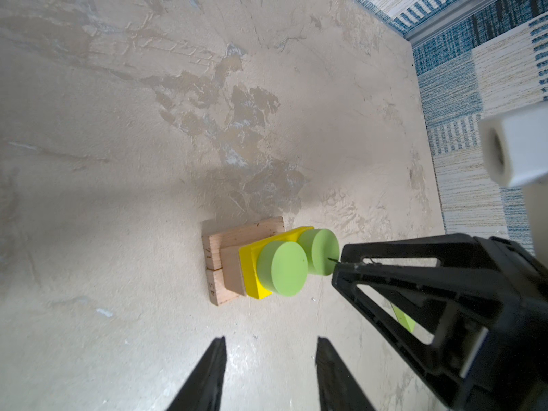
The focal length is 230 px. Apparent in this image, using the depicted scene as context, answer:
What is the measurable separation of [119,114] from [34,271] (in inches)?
3.94

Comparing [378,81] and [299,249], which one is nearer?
[299,249]

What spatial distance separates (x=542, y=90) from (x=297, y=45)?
0.516 metres

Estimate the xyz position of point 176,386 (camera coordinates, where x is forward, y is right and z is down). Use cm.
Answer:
(16.3, -6.8, 11.8)

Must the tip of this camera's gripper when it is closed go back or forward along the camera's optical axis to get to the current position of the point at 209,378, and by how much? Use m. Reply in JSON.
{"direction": "back", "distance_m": 0.025}

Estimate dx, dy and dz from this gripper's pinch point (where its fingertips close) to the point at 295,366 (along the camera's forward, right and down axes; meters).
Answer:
(0.136, 0.023, 0.100)

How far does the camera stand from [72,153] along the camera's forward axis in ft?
0.454

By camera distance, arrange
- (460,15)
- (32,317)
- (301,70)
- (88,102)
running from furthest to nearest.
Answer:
(460,15) → (301,70) → (88,102) → (32,317)

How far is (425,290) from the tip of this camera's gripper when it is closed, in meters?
0.084

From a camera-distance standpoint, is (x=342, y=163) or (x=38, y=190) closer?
(x=38, y=190)

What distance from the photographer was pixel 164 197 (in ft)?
0.556

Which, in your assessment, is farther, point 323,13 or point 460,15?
point 460,15

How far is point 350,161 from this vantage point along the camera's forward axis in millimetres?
329

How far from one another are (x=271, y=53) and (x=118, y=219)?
21.9 cm

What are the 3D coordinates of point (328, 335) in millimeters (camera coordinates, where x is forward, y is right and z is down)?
(266, 62, 138)

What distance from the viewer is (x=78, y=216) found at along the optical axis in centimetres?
13.8

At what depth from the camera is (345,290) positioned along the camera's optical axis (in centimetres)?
14.8

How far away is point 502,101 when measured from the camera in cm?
48.4

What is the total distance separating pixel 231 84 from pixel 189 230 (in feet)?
0.436

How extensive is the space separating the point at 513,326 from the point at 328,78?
0.303 m

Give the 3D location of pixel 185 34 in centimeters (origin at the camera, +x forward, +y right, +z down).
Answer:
(19.1, -7.5, -13.7)

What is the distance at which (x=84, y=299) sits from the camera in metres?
0.137

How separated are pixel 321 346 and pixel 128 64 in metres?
0.203

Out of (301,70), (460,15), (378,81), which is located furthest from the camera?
(460,15)

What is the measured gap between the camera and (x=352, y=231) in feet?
1.032

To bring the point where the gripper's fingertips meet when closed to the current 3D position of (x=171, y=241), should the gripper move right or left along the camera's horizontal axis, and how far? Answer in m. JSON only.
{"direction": "left", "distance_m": 0.074}

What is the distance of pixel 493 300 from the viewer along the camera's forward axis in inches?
4.02
